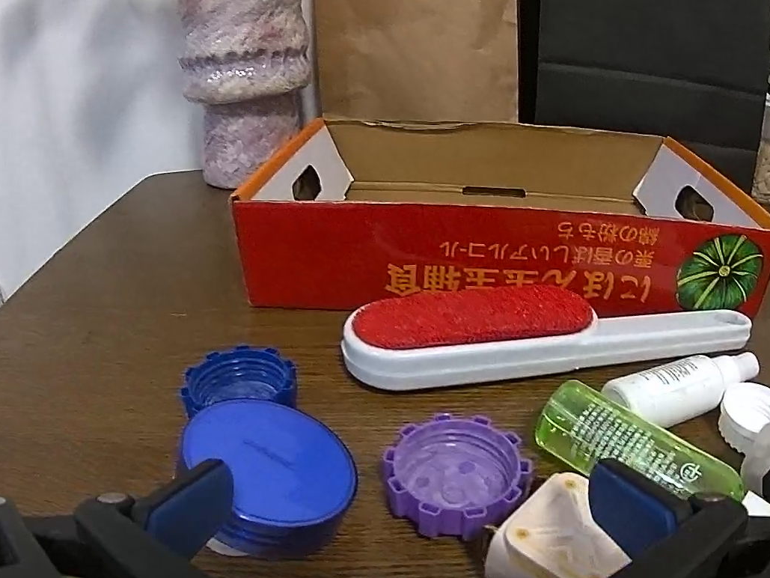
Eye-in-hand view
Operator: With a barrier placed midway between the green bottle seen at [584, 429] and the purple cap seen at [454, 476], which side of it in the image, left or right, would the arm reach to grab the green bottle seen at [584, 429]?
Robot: right
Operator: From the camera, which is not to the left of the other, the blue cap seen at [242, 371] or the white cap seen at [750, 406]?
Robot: the white cap
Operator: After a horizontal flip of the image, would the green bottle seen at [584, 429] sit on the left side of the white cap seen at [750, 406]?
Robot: no
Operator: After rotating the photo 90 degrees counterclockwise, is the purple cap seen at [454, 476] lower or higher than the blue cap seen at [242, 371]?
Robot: higher
